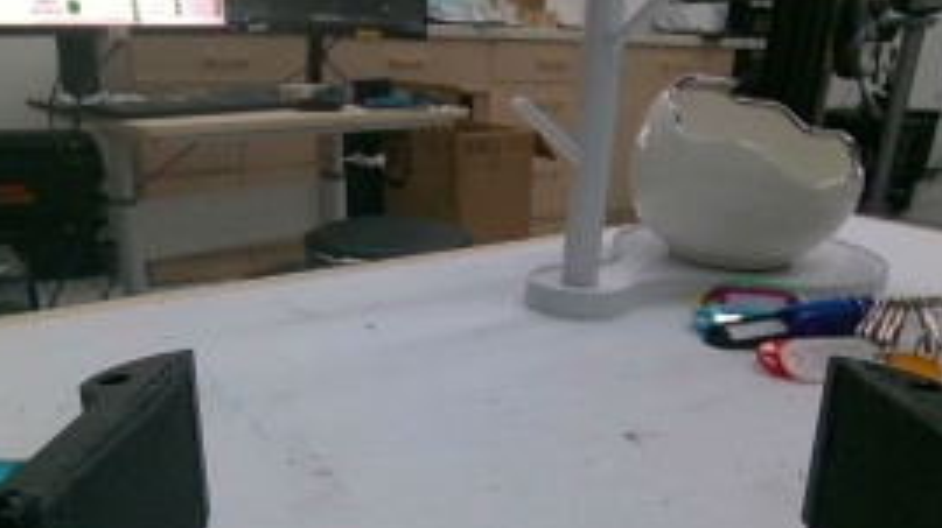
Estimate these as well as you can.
(1) the white bowl @ column 747, row 180, width
A) 65 millimeters
B) 18 millimeters
C) 34 millimeters
D) 125 millimeters
Solution: D
